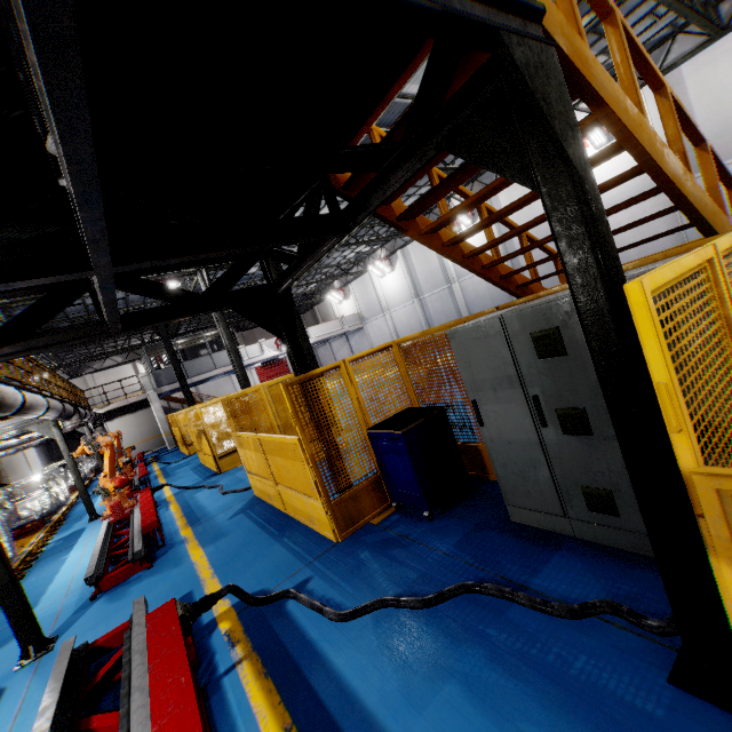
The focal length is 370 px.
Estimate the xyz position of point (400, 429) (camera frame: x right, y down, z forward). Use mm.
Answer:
(425, 773, 4457)

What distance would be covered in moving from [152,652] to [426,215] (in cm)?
2589

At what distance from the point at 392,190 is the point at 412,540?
12.2 feet

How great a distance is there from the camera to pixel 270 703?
2.83 m

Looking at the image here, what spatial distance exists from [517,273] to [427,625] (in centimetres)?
433

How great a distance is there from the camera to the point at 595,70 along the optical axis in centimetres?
253

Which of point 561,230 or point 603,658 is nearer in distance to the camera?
point 561,230

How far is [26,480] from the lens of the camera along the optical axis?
1322cm

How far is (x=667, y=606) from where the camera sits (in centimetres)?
248

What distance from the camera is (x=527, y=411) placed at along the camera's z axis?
3.35 metres

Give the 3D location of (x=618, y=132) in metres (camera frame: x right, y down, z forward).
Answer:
(1.89, -1.75, 2.75)

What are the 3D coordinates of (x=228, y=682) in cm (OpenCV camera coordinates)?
(-120, 276, 319)

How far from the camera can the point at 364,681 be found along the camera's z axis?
274 cm

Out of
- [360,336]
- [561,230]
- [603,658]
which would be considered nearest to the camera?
[561,230]

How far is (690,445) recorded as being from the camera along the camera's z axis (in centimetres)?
140

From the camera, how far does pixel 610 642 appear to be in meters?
2.39

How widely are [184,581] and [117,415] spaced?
2639 centimetres

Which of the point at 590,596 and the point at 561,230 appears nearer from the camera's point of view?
the point at 561,230

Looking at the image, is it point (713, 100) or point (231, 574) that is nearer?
point (231, 574)

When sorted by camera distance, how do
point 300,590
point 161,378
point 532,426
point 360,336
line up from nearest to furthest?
point 532,426 < point 300,590 < point 161,378 < point 360,336

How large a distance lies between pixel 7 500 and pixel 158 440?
20.2m

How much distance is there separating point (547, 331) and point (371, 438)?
275 centimetres

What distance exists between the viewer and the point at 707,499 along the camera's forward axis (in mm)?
1370
